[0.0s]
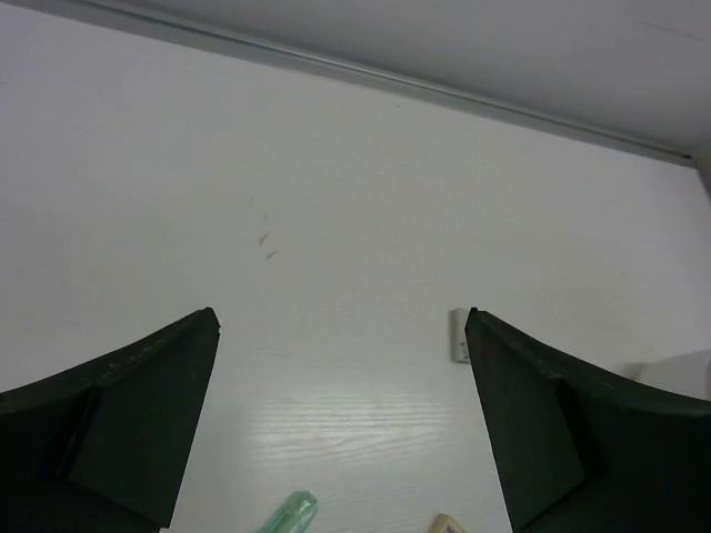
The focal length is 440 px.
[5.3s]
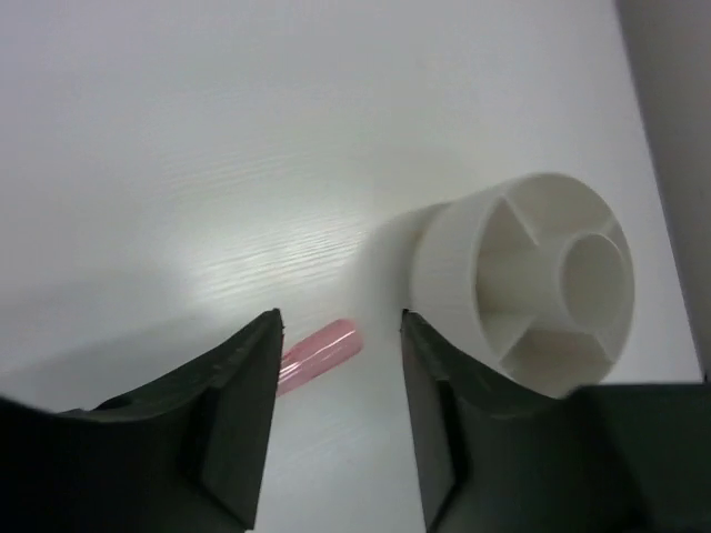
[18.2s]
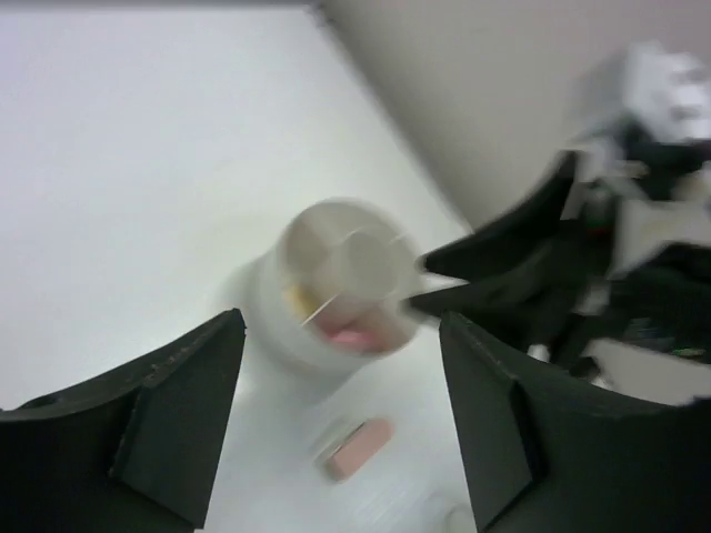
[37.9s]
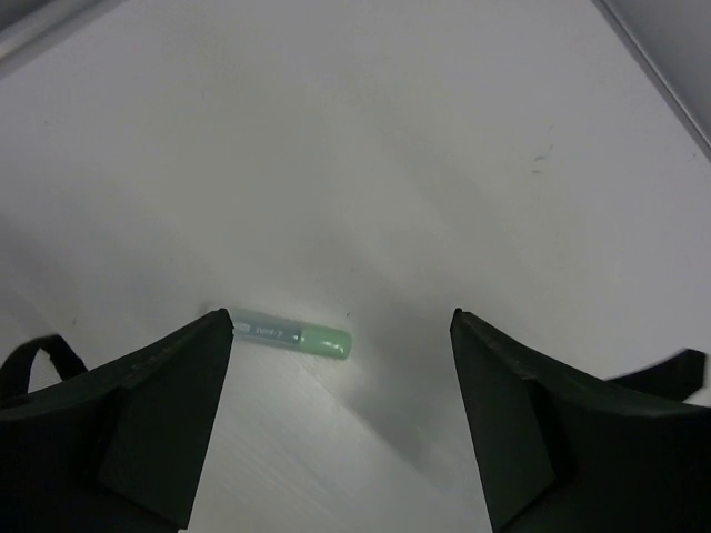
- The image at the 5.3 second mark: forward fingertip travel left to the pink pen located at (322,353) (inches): 2.7
